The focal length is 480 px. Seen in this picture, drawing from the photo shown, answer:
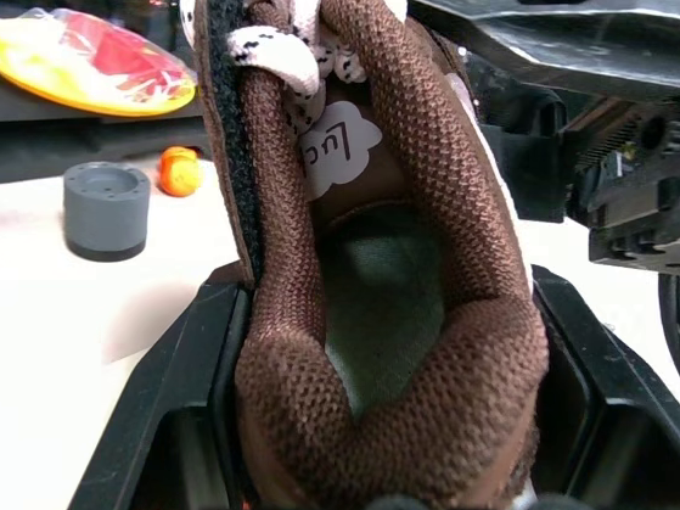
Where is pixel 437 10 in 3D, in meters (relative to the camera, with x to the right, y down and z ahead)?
(0.016, -0.040, 0.078)

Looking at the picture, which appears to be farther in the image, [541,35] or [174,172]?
[174,172]

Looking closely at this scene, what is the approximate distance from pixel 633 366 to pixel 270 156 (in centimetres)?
6.0

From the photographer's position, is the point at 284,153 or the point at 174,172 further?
the point at 174,172

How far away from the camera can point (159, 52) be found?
0.438m

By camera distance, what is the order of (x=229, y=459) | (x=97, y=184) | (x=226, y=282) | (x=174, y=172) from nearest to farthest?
(x=229, y=459)
(x=226, y=282)
(x=97, y=184)
(x=174, y=172)

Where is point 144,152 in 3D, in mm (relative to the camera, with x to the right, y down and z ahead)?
(-188, -98, 455)

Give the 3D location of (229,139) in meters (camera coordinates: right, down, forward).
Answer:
(-0.017, -0.018, 0.074)

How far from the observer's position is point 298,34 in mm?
75

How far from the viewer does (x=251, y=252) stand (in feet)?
0.245

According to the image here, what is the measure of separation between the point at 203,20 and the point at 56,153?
39.9 cm

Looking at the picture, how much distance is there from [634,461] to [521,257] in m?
0.029

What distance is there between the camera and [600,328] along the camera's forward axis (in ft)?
0.227

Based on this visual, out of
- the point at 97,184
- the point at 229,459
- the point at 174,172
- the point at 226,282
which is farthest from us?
the point at 174,172

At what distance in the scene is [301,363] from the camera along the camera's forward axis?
0.061 m

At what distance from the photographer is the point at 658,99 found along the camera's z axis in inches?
3.03

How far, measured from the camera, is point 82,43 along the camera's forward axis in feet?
1.379

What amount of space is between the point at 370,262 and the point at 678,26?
0.061 m

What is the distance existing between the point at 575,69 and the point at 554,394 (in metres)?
0.048

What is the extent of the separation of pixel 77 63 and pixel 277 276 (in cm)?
43.4

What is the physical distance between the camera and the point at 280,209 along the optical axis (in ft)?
0.243

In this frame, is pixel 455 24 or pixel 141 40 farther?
pixel 141 40

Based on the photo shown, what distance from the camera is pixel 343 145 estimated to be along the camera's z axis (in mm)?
85
